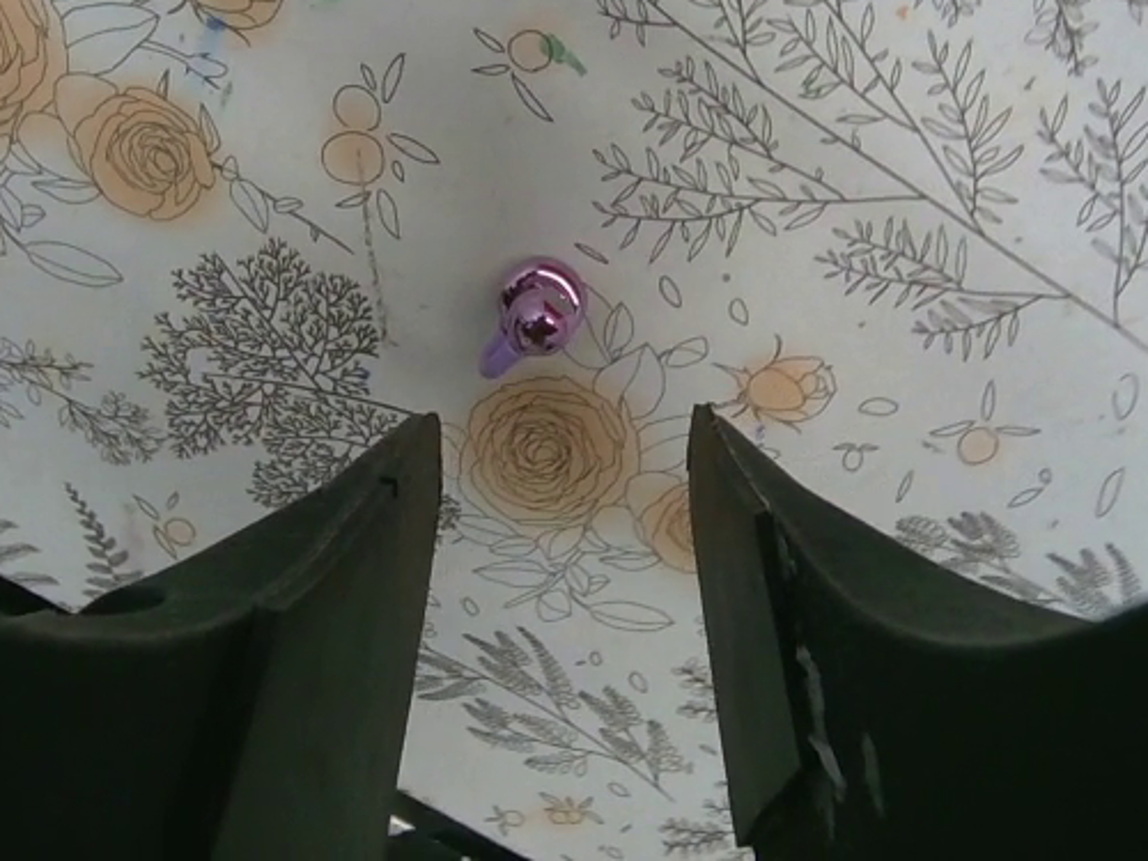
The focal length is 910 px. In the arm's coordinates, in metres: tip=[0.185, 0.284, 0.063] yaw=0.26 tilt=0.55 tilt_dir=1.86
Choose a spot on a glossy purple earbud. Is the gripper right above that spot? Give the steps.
Glossy purple earbud: at (543, 297)
Where the gripper would land: (571, 336)
Offset right in the picture ≈ -0.006 m
Offset up in the picture ≈ 0.013 m
Picture right, in the arm's axes = (cos(yaw), sin(yaw)) = (cos(0.26), sin(0.26)) = (0.966, 0.257)
Picture up, in the arm's axes = (-sin(yaw), cos(yaw)) = (-0.257, 0.966)
Move = offset right * picture right + offset up * picture up = -0.006 * (0.966, 0.257) + 0.013 * (-0.257, 0.966) = (-0.009, 0.011) m
Target = tip + move = (0.185, 0.284) + (-0.009, 0.011) = (0.176, 0.295) m
Length of the move = sqrt((-0.009)^2 + 0.011^2) = 0.014 m
Lined up (within 0.02 m)? 0.014 < 0.02, so yes
